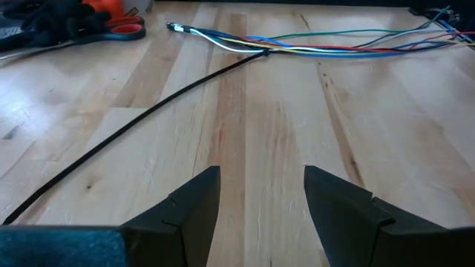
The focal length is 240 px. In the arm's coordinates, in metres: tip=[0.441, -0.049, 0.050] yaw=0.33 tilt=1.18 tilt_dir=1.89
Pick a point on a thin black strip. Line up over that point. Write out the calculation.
Thin black strip: at (133, 122)
Where the gripper would land: (253, 232)
Offset right in the image ≈ -0.103 m
Offset up in the image ≈ 0.100 m
Image right, in the arm's axes = (cos(yaw), sin(yaw)) = (cos(0.33), sin(0.33)) = (0.946, 0.324)
Image up, in the arm's axes = (-sin(yaw), cos(yaw)) = (-0.324, 0.946)
Move = offset right · image right + offset up · image up = -0.103 · (0.946, 0.324) + 0.100 · (-0.324, 0.946) = (-0.130, 0.061) m
New position = tip + move = (0.441, -0.049) + (-0.130, 0.061) = (0.311, 0.012) m
Length of the move = √((-0.130)² + 0.061²) = 0.144 m
Already lined up (within 0.02 m)? 0.144 ≥ 0.02, so no
